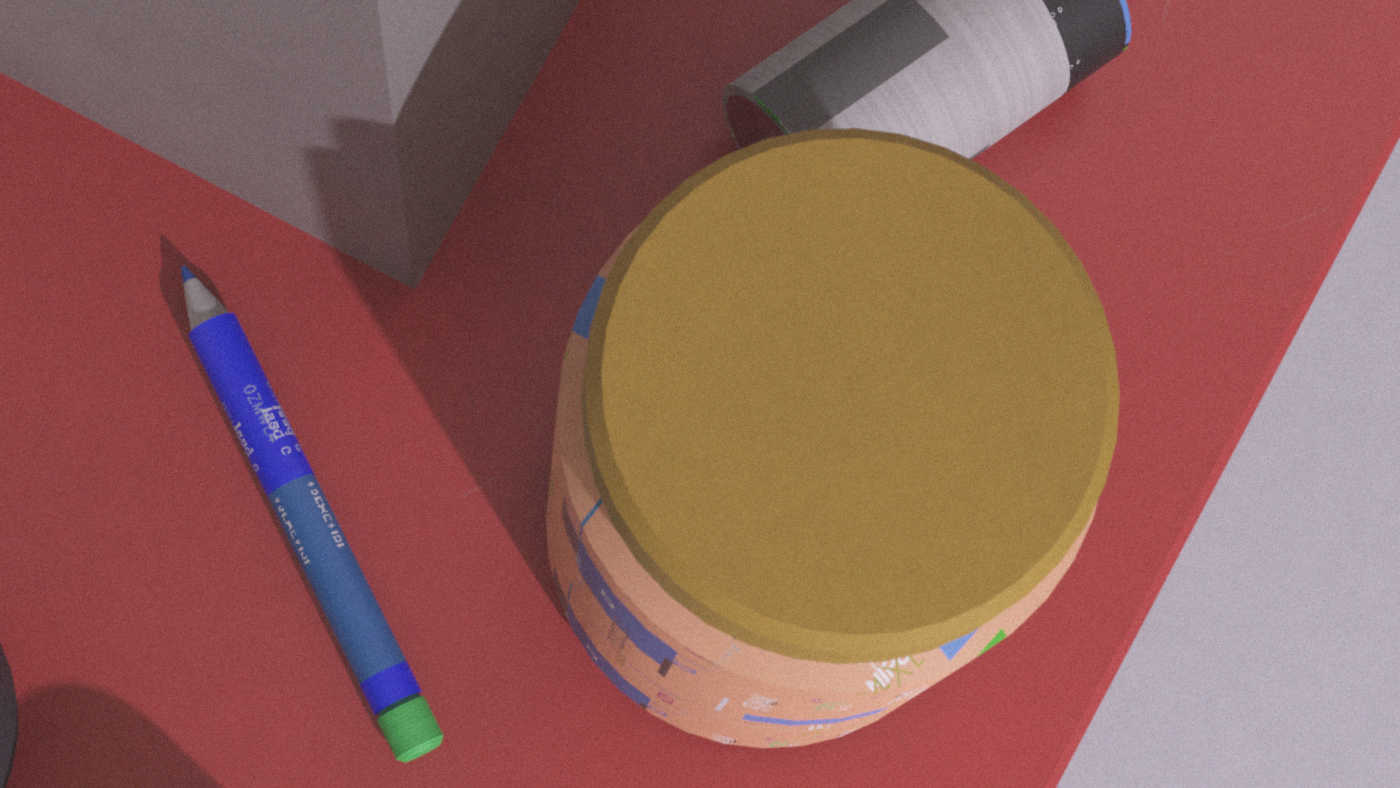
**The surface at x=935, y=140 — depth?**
40.2 centimetres

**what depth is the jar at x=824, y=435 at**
30.3 centimetres

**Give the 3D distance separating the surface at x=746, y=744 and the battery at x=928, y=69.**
11.1 centimetres

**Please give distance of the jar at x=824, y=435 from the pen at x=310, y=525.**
12.4 centimetres

